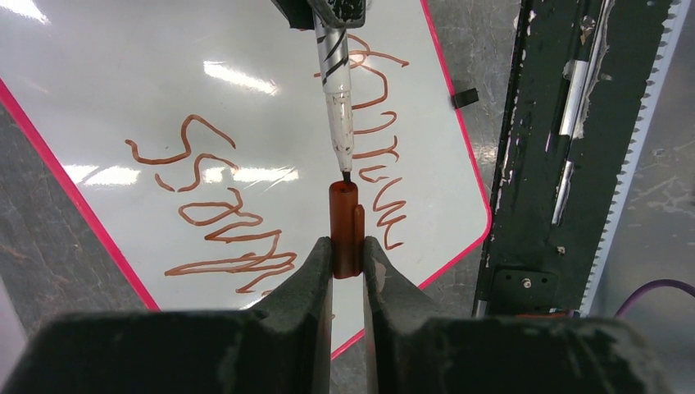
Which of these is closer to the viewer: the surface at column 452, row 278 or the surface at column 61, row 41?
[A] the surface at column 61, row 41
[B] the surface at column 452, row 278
A
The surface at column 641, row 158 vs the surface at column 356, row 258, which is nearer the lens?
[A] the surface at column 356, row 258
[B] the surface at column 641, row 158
A
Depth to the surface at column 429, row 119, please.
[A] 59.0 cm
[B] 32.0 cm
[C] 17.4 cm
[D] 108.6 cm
B
